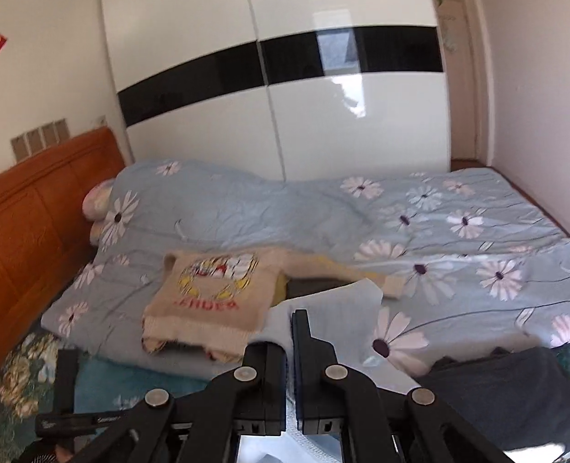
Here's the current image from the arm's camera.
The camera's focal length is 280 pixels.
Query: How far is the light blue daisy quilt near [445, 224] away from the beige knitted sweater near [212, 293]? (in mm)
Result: About 795 millimeters.
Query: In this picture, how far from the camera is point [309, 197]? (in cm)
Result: About 126.7 centimeters.
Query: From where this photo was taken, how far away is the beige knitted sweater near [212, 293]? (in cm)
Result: About 62.1 centimeters.
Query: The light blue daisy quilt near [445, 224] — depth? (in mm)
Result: About 878 millimeters.
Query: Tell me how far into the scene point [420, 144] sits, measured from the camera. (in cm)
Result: About 151.1 centimeters.
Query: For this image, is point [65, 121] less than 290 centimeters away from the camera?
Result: Yes.
